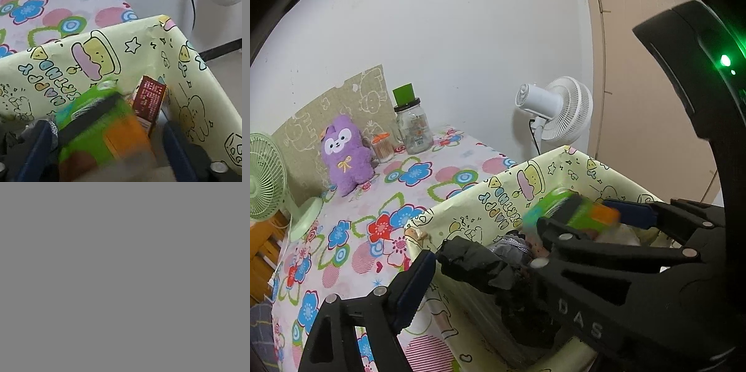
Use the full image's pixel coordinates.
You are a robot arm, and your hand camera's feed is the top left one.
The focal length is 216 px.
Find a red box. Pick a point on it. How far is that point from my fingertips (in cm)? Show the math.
Where the fingertips would meet: at (108, 129), depth ≈ 12.9 cm
Red box: at (148, 101), depth ≈ 15.8 cm
Ahead = object depth - fingertip depth = 15.8 - 12.9 = 2.9 cm
Right of the fingertips ≈ 3.0 cm
Down from the fingertips ≈ -1.3 cm
Straight-line distance = sqrt(ahead^2 + right^2 + down^2) = sqrt(2.9^2 + 3.0^2 + (-1.3)^2) = 4.4 cm
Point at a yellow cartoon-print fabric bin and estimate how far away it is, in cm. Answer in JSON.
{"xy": [213, 89], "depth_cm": 11.2}
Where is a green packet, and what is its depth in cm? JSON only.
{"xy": [101, 131], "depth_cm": 11.2}
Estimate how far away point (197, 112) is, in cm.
13.0
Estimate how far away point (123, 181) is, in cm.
9.2
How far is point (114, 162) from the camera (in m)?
0.096
